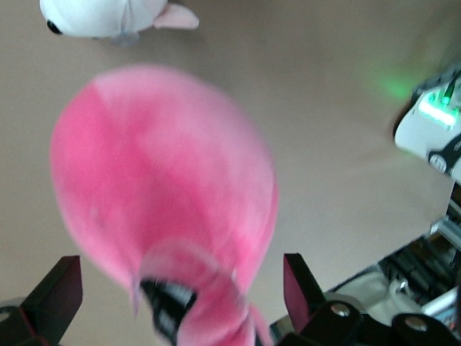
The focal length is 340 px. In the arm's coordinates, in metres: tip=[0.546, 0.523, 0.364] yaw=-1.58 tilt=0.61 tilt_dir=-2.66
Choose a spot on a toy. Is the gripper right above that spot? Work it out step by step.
Toy: pixel (164, 177)
Going straight down, the gripper lands at: (103, 21)
Error right in the picture ≈ 0.010 m
Error up in the picture ≈ -0.029 m
Picture right, in the arm's axes = (cos(yaw), sin(yaw)) = (cos(-1.58), sin(-1.58)) = (-0.009, -1.000)
Picture up, in the arm's axes = (-sin(yaw), cos(yaw)) = (1.000, -0.009)
Move = error right × picture right + error up × picture up = 0.010 × (-0.009, -1.000) + (-0.029) × (1.000, -0.009) = (-0.029, -0.010) m
Target = tip + move = (0.546, 0.523) + (-0.029, -0.010) = (0.517, 0.513) m
Length of the move = √((-0.029)² + (-0.010)²) = 0.031 m
Lined up (within 0.02 m)? 0.031 ≥ 0.02, so no
